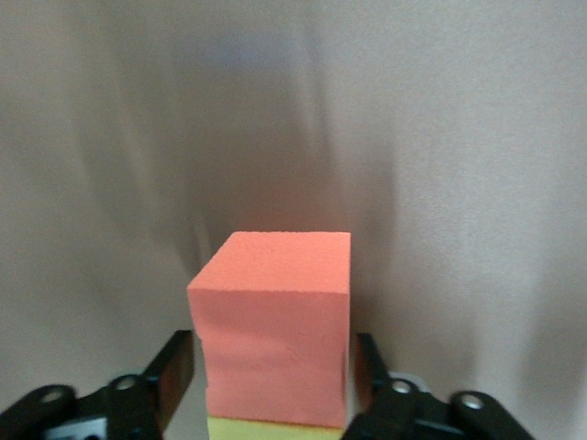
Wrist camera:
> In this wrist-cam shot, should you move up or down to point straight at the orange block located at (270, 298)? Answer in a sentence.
To be aimed dead at the orange block, I should move in my camera view up.
